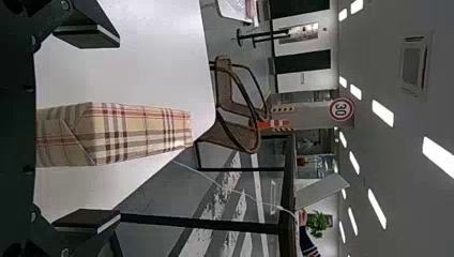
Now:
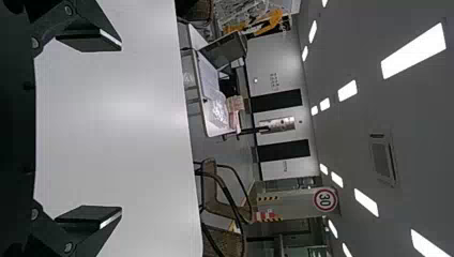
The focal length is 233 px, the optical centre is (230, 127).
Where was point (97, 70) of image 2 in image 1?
out of view
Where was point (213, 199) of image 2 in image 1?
[229, 100]
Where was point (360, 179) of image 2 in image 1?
[381, 89]
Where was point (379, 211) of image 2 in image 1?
[395, 121]
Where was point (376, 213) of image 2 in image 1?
[391, 123]
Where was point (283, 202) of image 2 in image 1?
[297, 111]
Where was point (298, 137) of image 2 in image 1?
[320, 47]
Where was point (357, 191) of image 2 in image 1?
[375, 102]
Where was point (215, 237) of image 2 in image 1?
[231, 130]
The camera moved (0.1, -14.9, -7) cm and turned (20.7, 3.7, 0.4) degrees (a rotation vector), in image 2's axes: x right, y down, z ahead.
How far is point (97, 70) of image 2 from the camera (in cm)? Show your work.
Same point in image 1: out of view, so can't triangulate
Depth by eye ≈ 34.2 cm
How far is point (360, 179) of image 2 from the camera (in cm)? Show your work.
Same point in image 1: (381, 89)
Lens distortion: small
Without the rotation = (381, 89) rotated by (-20.7, -3.7, -0.4) degrees = (361, 173)
Shift in y = 173 − 179 = -6 px, too small to triangulate
Depth by eye ≈ 508.5 cm
